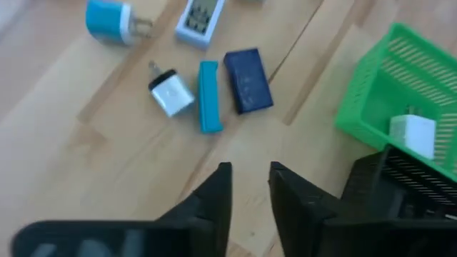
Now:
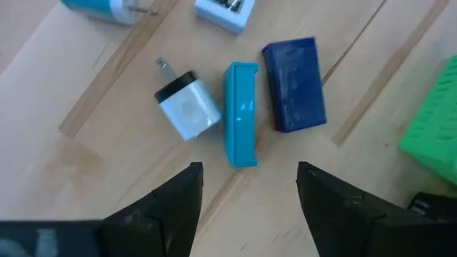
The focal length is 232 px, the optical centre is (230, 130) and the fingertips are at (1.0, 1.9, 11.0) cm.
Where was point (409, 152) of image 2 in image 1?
[344, 128]
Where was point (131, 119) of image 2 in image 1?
[130, 108]
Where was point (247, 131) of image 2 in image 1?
[213, 105]
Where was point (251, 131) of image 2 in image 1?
[216, 106]
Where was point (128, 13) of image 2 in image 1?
[131, 37]
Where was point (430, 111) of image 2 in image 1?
[359, 94]
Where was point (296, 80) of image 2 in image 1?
[248, 75]
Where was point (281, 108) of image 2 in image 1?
[239, 95]
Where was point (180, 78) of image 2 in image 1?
[165, 73]
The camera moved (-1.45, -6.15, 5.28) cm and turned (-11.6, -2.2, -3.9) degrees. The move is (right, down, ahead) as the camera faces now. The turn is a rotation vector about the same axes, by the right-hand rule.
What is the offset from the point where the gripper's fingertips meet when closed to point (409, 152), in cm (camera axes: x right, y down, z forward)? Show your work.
Same point in image 1: (344, 128)
Lens distortion: small
With the camera's turn undone = (344, 128) rotated by (11.6, 2.2, 3.9) degrees = (359, 88)
Shift in y = 88 - 152 = -64 px
Pixels from centre = 88 - 130 = -42 px
Depth = (focal length × move down - pixels from centre × move ahead) / shift = (232 × (-6.15) - (-42) × 5.28) / (-64) = (-1426.8 - (-221.76)) / (-64) = -1205.04 / (-64) = 18.8 cm
Right of the camera ≈ 14.7 cm
Down from the camera ≈ 1.8 cm
From the fingertips = (right, down, depth) - fingertips = (14.7, 1.8, 18.8) - (1.0, 1.9, 11.0) = (13.7, -0.1, 7.8) cm
Between the fingers? no
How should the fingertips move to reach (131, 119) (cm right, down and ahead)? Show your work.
Same point in image 1: (130, 108)
Lens distortion: small
With the camera's turn undone = (130, 108) rotated by (11.6, 2.2, 3.9) degrees = (140, 53)
Shift in y = 53 - 119 = -66 px
Pixels from centre = 53 - 130 = -77 px
Depth = (focal length × move down - pixels from centre × move ahead) / shift = (232 × (-6.15) - (-77) × 5.28) / (-66) = (-1426.8 - (-406.56)) / (-66) = -1020.24 / (-66) = 15.5 cm
Right of the camera = (x - centre x) × depth / focal length = (131 - 230) × 15.5 / 232 = -6.6 cm
Down from the camera = (y - centre y) × depth / focal length = (119 - 130) × 15.5 / 232 = -0.7 cm
From the fingertips = (right, down, depth) - fingertips = (-6.6, -0.7, 15.5) - (1.0, 1.9, 11.0) = (-7.6, -2.6, 4.5) cm
Between the fingers? no
